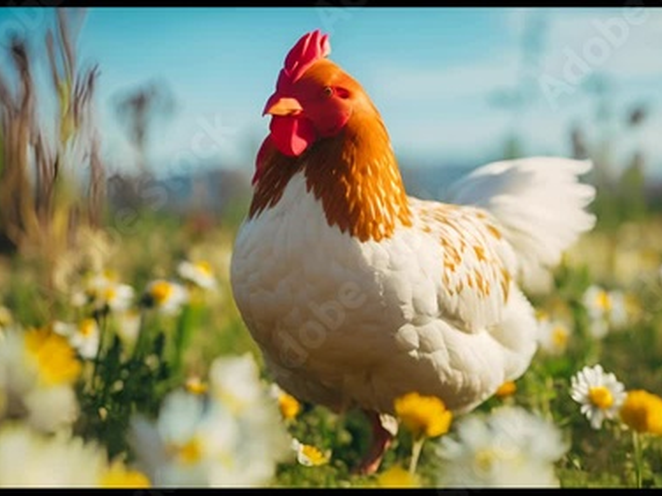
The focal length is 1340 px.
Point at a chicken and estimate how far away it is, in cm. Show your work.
Location: (389, 257)
Edge pixels: (263, 145), (520, 373)
Size in pixels = √((520 − 263)² + (373 − 145)²) = 344 px
True size ≈ 28.0 cm
Distance from the camera = focal length × true size ÷ size in pixels = 1340 × 28.0 ÷ 344 = 109.1 cm
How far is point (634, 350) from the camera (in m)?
1.542
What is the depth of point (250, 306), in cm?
108.2
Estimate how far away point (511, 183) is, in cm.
135.3
